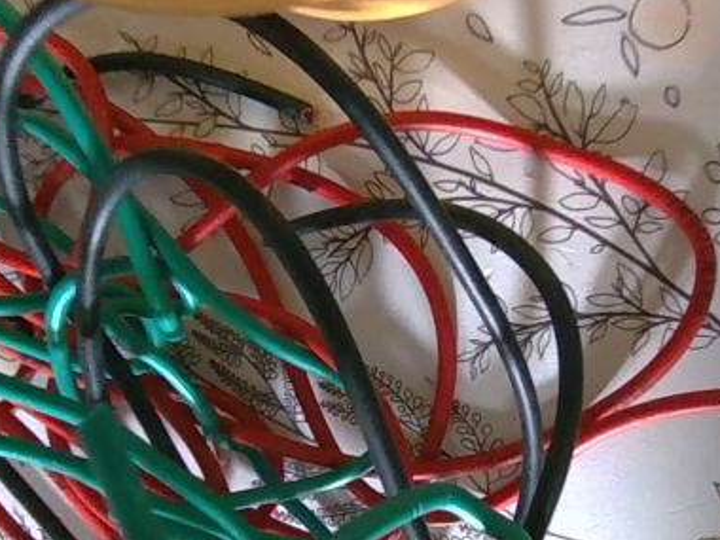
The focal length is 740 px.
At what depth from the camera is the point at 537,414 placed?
11.6 cm

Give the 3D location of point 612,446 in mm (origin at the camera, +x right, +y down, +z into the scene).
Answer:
(43, 30, 123)

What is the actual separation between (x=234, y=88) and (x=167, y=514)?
0.244 feet

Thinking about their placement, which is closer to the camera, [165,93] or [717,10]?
[717,10]

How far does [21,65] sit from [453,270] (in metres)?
0.070

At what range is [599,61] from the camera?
0.117m

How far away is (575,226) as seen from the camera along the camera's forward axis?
120 mm

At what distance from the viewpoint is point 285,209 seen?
133 millimetres

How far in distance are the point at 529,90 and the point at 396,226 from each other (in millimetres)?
31

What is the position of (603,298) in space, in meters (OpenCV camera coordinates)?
(0.040, 0.005, 0.120)

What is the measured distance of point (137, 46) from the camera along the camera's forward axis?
137 mm

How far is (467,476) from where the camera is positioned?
0.425ft

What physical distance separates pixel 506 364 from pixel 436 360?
0.014 m

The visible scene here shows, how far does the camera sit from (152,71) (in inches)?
5.34

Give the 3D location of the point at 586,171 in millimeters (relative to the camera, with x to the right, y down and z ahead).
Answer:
(36, -16, 118)

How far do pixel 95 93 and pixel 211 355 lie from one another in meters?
0.049

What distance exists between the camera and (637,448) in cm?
12.1

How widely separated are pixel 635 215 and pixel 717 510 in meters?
0.052

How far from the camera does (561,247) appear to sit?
0.398ft
